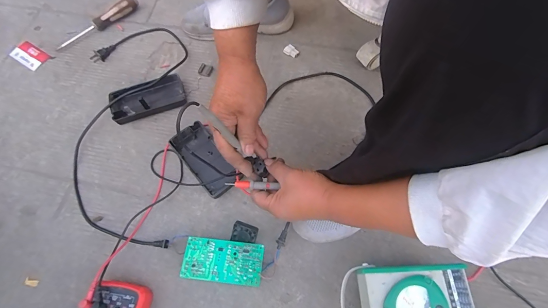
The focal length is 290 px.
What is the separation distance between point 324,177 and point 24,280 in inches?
20.19

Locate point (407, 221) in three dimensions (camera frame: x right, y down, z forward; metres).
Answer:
(0.119, 0.060, 0.258)

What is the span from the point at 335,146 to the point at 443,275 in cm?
26.2

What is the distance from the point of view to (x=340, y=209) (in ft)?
1.032

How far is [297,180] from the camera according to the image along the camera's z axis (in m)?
0.353

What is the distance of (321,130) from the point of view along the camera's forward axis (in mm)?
559

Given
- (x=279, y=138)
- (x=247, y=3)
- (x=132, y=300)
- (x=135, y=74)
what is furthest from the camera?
(x=135, y=74)

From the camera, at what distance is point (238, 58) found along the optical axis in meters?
0.314

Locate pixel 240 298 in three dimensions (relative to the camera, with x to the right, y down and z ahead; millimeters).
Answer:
(-53, 226, 451)

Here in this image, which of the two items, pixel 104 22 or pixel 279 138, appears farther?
pixel 104 22

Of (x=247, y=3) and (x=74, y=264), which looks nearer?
(x=247, y=3)

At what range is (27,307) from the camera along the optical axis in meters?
0.453

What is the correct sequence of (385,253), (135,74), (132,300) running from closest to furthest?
(132,300) < (385,253) < (135,74)

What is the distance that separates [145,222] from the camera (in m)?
0.501

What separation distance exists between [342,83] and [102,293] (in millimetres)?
559

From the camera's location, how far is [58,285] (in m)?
0.464

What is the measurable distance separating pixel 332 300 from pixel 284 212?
19.7 centimetres

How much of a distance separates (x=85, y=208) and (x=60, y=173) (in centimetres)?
9.5

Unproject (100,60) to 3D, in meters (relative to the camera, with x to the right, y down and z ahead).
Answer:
(-0.386, -0.210, 0.645)

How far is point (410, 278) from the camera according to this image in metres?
0.397

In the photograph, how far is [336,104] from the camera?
0.583 meters

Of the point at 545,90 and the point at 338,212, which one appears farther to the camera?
the point at 338,212

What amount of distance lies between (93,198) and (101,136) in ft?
0.414
